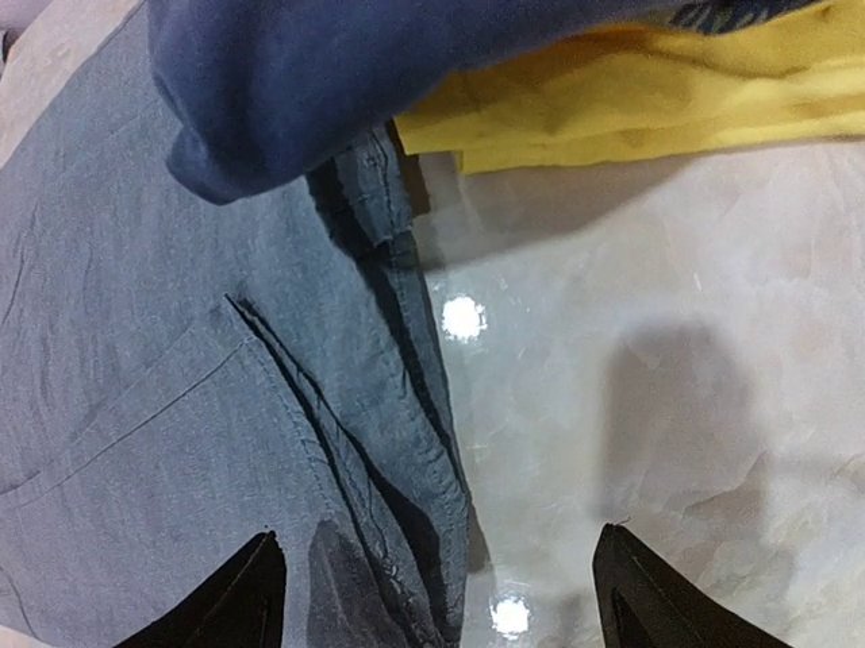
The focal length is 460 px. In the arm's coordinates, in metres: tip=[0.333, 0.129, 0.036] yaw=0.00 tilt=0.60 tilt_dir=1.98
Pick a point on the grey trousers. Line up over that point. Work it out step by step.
Grey trousers: pixel (223, 371)
Where the gripper would land: (459, 531)
Error right in the picture ≈ -0.078 m
Error up in the picture ≈ 0.043 m
Picture right, in the arm's axes = (cos(yaw), sin(yaw)) = (cos(0.00), sin(0.00)) = (1.000, 0.000)
Picture up, in the arm's axes = (-sin(yaw), cos(yaw)) = (0.000, 1.000)
Move = error right * picture right + error up * picture up = -0.078 * (1.000, 0.000) + 0.043 * (0.000, 1.000) = (-0.078, 0.043) m
Goal = tip + move = (0.333, 0.129) + (-0.078, 0.043) = (0.255, 0.172) m
Distance to move = sqrt((-0.078)^2 + 0.043^2) = 0.089 m
Lined up before moving (within 0.02 m)? 0.089 >= 0.02, so no
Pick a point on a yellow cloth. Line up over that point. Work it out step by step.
Yellow cloth: pixel (623, 93)
Where the gripper would land: (459, 531)
Error right in the picture ≈ 0.048 m
Error up in the picture ≈ 0.107 m
Picture right, in the arm's axes = (cos(yaw), sin(yaw)) = (cos(0.00), sin(0.00)) = (1.000, 0.000)
Picture up, in the arm's axes = (-sin(yaw), cos(yaw)) = (0.000, 1.000)
Move = error right * picture right + error up * picture up = 0.048 * (1.000, 0.000) + 0.107 * (0.000, 1.000) = (0.048, 0.107) m
Goal = tip + move = (0.333, 0.129) + (0.048, 0.107) = (0.381, 0.236) m
Distance to move = sqrt(0.048^2 + 0.107^2) = 0.117 m
Lined up before moving (within 0.02 m)? 0.117 >= 0.02, so no
